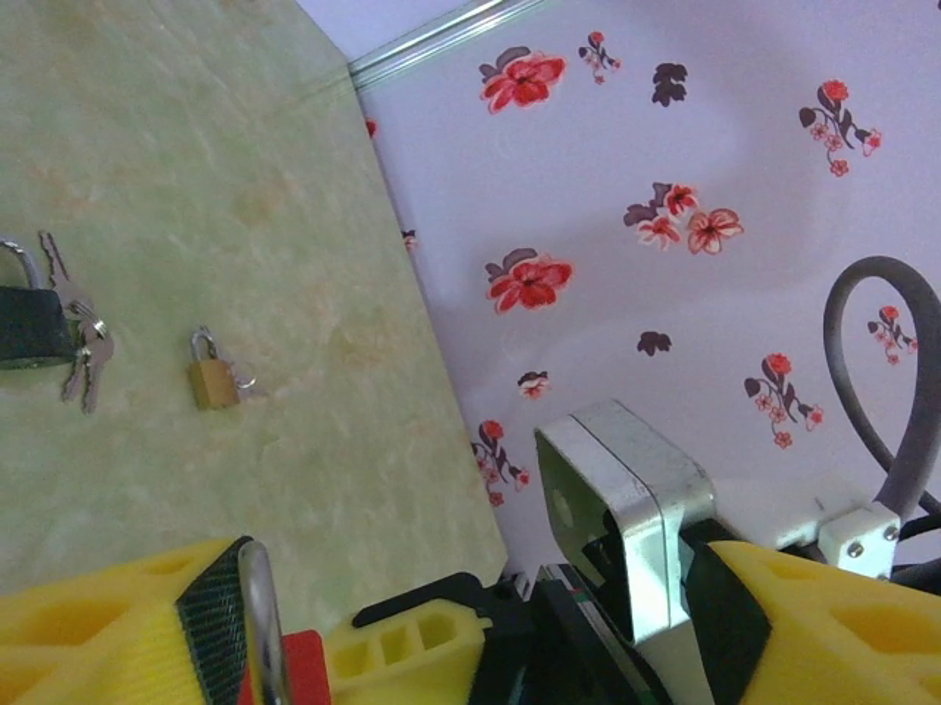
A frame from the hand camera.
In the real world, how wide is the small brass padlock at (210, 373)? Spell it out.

two centimetres

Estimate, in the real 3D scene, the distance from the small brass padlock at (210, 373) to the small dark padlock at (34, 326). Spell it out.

ten centimetres

